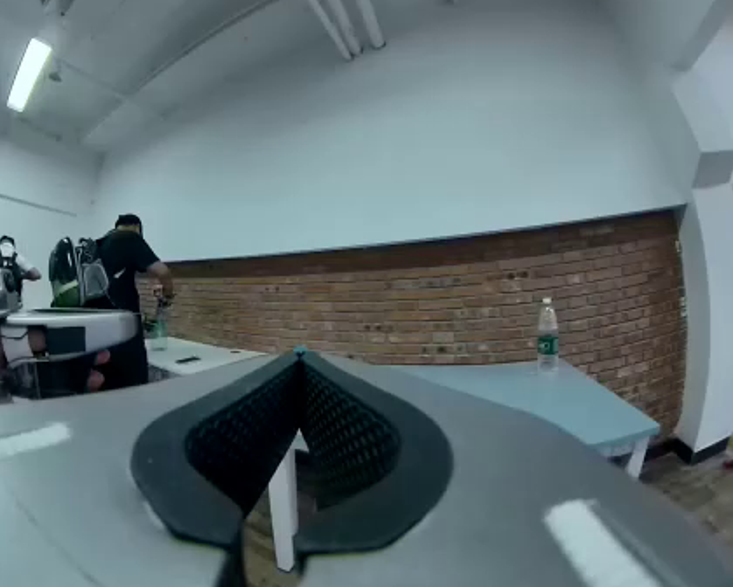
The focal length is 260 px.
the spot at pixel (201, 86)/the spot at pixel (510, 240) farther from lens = spot at pixel (201, 86)
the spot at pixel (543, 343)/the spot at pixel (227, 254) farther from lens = spot at pixel (227, 254)
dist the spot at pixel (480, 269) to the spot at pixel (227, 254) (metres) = 1.52
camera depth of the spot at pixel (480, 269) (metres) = 1.33
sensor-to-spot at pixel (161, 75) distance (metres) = 1.34
